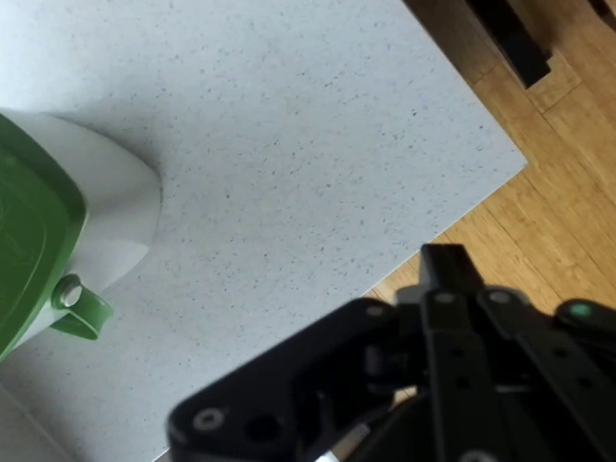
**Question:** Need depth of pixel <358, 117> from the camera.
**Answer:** roughly 50 cm

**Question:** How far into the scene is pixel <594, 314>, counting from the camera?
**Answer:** roughly 11 cm

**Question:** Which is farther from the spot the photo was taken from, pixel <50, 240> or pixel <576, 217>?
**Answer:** pixel <576, 217>

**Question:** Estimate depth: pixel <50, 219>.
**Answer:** roughly 33 cm

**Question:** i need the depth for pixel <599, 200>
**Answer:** roughly 133 cm

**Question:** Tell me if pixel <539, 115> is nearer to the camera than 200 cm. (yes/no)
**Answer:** yes

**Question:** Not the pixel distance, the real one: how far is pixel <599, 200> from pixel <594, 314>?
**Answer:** roughly 144 cm

